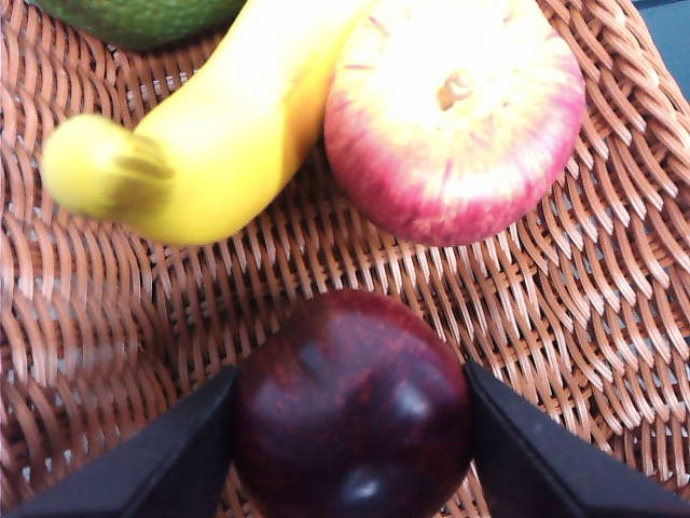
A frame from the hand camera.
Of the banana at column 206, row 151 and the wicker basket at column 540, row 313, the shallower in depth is the banana.
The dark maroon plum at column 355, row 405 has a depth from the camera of ten centimetres.
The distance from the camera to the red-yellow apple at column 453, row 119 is twelve centimetres.
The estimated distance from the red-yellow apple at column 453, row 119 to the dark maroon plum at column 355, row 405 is seven centimetres.
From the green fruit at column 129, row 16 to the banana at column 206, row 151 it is eight centimetres.
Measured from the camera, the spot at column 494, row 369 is seventeen centimetres away.
